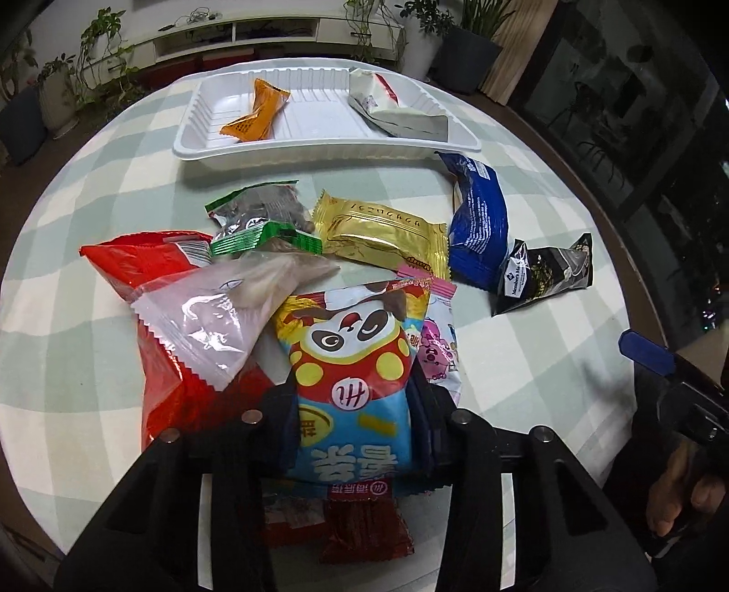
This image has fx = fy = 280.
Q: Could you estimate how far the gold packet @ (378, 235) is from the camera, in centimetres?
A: 16.4 cm
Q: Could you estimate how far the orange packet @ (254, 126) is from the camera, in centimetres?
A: 19.3 cm
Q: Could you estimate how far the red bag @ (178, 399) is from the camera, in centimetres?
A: 7.4 cm
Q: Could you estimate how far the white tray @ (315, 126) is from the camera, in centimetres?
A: 24.4 cm
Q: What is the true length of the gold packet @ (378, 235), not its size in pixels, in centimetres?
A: 8.8 cm
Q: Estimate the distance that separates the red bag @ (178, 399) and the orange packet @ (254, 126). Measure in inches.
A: 8.3 in
